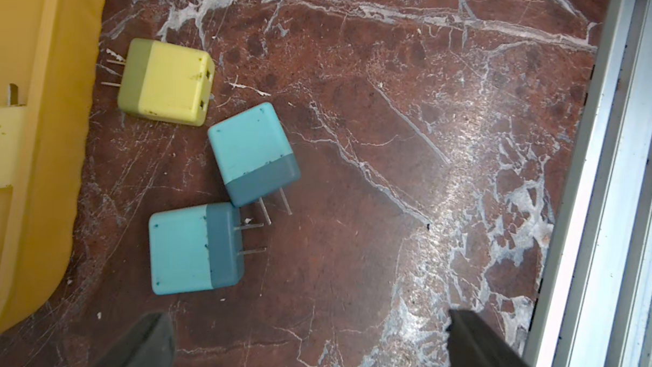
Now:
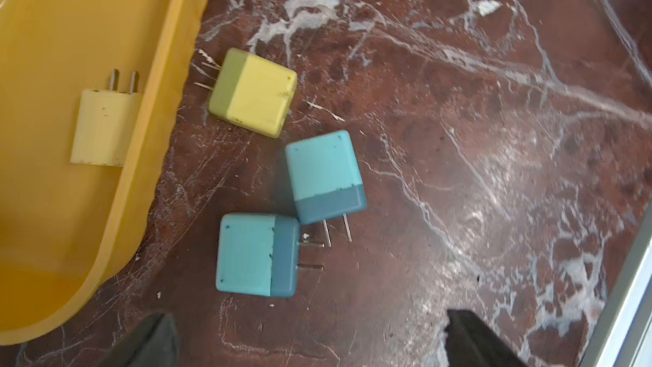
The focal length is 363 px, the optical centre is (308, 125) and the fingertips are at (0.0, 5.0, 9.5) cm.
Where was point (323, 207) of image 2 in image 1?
[256, 185]
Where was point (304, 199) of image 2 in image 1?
[234, 180]
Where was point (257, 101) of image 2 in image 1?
[169, 89]
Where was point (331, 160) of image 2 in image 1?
[256, 135]
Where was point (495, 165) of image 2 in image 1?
[427, 111]
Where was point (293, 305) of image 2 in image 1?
[244, 294]
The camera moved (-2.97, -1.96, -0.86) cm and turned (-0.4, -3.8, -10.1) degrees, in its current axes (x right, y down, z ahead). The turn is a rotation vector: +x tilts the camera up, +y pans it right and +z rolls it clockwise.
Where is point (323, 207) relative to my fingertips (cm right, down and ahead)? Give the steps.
Same point in image 1: (256, 185)
Lens distortion: small
Without the rotation = (256, 185) rotated by (0.4, 3.8, 10.1) degrees = (271, 174)
Parallax in x = 271 - 323 = -52 px
Pixels from centre = 271 - 308 = -37 px
Depth = (focal length * move right - pixels from centre * move ahead) / parallax = (363 * (-2.97) - (-37) * (-0.86)) / (-52) = (-1078.11 - 31.82) / (-52) = -1109.93 / (-52) = 21.3 cm
Right of the camera ≈ 0.9 cm
Down from the camera ≈ 4.5 cm
Offset = (right, down, depth) - fingertips = (0.9, 4.5, 21.3) - (0.0, 5.0, 9.5) = (0.9, -0.5, 11.8) cm
Between the fingers? no
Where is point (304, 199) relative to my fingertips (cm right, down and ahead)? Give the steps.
Same point in image 1: (234, 180)
Lens distortion: small
Without the rotation = (234, 180) rotated by (0.4, 3.8, 10.1) degrees = (251, 165)
Parallax in x = 251 - 304 = -53 px
Pixels from centre = 251 - 308 = -57 px
Depth = (focal length * move right - pixels from centre * move ahead) / parallax = (363 * (-2.97) - (-57) * (-0.86)) / (-53) = (-1078.11 - 49.02) / (-53) = -1127.13 / (-53) = 21.3 cm
Right of the camera ≈ -0.2 cm
Down from the camera ≈ 4.1 cm
Offset = (right, down, depth) - fingertips = (-0.2, 4.1, 21.3) - (0.0, 5.0, 9.5) = (-0.2, -0.9, 11.8) cm
Between the fingers? no
